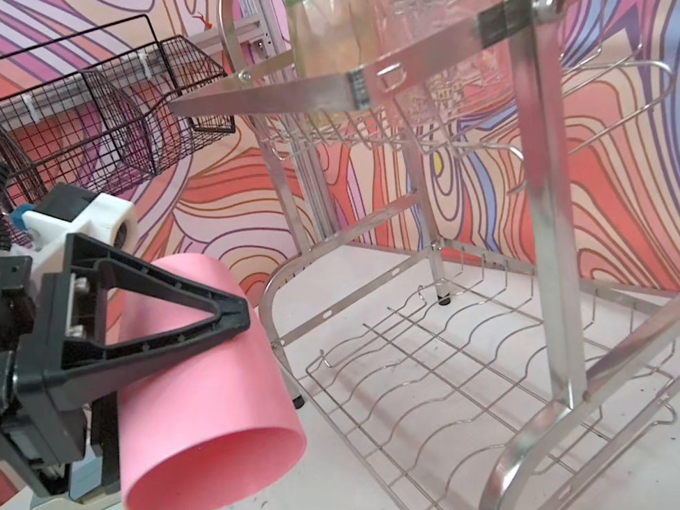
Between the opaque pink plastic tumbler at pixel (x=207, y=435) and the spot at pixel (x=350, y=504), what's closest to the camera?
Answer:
opaque pink plastic tumbler at pixel (x=207, y=435)
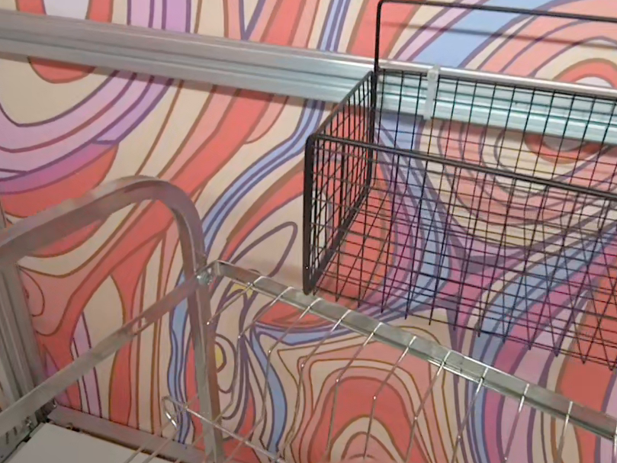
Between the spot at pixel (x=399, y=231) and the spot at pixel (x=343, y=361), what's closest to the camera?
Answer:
spot at pixel (x=399, y=231)
